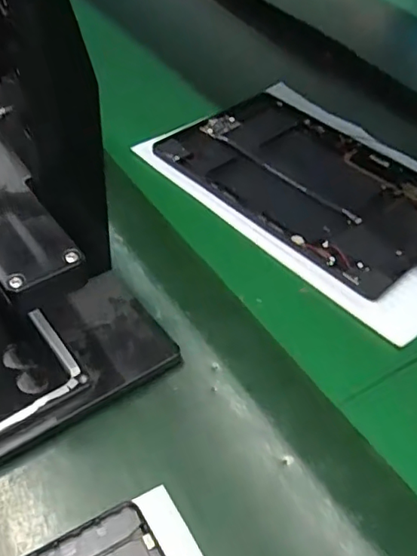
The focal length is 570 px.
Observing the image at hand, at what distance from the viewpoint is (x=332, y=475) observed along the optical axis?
306mm

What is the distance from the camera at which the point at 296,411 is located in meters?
0.335

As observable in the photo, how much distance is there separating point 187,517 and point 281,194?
0.280 m

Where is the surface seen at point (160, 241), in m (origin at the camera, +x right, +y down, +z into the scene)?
(-0.037, -0.027, 0.433)

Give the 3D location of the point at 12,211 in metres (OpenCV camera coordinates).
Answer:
(-0.104, -0.035, 0.299)

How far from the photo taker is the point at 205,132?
1.770 feet

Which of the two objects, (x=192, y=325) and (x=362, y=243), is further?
(x=362, y=243)

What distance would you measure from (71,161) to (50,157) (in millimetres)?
12

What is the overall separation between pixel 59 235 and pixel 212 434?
14.1 cm

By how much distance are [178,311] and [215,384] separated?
0.208 ft

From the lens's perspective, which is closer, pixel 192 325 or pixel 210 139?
pixel 192 325

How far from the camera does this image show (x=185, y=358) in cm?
35.7

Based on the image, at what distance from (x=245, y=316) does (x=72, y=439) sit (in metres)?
0.143

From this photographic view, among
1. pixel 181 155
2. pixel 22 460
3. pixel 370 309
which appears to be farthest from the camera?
pixel 181 155

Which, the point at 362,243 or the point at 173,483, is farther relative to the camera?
the point at 362,243

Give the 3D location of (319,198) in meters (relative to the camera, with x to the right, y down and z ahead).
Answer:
(0.091, -0.065, 0.479)

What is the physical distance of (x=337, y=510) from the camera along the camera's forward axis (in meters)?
0.295

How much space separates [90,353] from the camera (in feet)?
1.119

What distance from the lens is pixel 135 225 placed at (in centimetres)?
44.2

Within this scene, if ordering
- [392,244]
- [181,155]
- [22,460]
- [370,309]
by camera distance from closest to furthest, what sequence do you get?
1. [22,460]
2. [370,309]
3. [392,244]
4. [181,155]

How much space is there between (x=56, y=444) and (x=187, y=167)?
0.276 metres

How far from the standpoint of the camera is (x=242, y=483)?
30.4 centimetres

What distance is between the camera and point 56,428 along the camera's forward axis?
0.310 meters
